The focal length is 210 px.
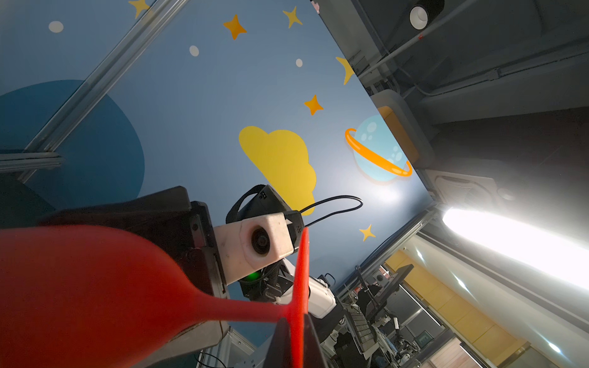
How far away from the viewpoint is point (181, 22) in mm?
624

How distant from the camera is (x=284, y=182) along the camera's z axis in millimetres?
749

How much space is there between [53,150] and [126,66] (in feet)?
1.017

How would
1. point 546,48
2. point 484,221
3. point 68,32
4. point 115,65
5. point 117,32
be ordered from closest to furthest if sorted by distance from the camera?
1. point 68,32
2. point 117,32
3. point 115,65
4. point 484,221
5. point 546,48

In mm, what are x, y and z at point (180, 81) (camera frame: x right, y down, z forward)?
(-333, -274, 645)

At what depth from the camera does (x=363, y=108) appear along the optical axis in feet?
2.472

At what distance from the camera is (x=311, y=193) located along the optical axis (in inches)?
30.39

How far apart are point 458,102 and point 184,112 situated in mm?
2682

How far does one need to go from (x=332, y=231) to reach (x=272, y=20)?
26.24 inches

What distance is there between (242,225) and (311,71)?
0.641m

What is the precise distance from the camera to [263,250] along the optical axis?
0.562 ft

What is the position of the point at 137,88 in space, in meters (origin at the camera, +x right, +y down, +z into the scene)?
(-0.446, -0.251, 0.630)

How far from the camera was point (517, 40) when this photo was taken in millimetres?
1990

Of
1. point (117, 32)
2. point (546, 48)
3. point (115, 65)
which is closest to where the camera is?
point (117, 32)

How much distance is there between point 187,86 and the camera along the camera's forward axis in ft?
2.134

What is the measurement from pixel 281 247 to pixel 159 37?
71.6 cm

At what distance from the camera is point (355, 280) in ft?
2.738

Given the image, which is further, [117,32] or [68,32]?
[117,32]

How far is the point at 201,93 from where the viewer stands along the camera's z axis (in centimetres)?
65.9

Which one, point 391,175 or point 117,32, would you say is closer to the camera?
point 117,32

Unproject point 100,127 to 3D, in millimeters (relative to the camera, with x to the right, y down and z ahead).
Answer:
(-561, -151, 629)

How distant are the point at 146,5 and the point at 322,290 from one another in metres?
0.766

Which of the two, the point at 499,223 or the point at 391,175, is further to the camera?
the point at 391,175
